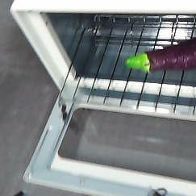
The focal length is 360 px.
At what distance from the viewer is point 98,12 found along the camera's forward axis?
1.297 feet

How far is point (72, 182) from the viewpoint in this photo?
0.475 metres

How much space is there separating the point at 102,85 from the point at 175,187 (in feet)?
0.591

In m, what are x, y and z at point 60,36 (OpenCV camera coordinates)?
(-0.048, -0.077, 0.464)

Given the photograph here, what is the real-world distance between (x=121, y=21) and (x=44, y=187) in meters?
0.291

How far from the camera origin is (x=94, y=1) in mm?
397

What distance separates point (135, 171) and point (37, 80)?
0.247m

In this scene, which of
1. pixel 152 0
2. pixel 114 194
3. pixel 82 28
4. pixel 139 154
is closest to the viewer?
pixel 152 0

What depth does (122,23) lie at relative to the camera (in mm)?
599

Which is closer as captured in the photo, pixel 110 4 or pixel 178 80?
pixel 110 4

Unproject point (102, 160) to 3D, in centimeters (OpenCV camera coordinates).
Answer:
(0.6, 9.1, 51.9)

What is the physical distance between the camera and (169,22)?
56.7 cm

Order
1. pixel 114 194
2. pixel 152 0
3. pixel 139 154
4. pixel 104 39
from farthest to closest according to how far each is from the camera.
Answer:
pixel 104 39 > pixel 139 154 > pixel 114 194 > pixel 152 0

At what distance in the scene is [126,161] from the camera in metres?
0.510

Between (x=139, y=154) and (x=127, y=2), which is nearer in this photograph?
(x=127, y=2)

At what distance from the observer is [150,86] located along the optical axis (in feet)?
1.638

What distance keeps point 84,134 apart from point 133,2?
23.6 cm

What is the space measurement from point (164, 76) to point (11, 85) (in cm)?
28.9

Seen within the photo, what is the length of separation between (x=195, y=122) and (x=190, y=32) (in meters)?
0.135

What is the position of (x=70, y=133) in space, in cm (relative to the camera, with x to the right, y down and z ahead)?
(-4.3, 5.5, 55.9)

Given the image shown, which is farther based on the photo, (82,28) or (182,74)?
(82,28)

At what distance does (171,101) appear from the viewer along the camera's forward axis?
502 millimetres

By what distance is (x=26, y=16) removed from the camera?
1.427 feet
